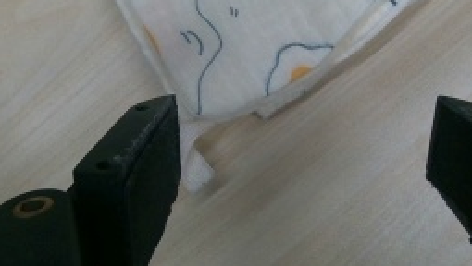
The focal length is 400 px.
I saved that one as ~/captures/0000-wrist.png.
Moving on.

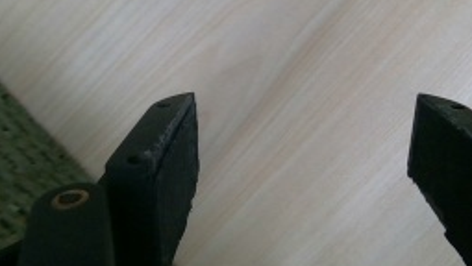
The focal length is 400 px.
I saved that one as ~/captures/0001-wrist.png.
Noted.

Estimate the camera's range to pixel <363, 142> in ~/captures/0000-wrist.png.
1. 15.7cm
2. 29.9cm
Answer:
1. 15.7cm
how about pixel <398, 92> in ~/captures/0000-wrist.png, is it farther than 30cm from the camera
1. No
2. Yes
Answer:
1. No
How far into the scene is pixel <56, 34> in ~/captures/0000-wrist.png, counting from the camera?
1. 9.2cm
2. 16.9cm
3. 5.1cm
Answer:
2. 16.9cm
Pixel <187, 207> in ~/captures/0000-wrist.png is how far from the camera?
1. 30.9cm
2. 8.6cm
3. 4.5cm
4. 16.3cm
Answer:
4. 16.3cm
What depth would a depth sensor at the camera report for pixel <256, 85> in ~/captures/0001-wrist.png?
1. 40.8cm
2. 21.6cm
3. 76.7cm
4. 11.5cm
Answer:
2. 21.6cm
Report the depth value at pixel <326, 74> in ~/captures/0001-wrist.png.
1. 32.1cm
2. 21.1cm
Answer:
2. 21.1cm
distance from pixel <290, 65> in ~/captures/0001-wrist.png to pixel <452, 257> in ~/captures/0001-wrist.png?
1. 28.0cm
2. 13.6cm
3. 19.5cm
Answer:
2. 13.6cm
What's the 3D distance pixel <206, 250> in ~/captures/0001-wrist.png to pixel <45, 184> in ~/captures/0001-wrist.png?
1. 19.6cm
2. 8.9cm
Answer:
2. 8.9cm
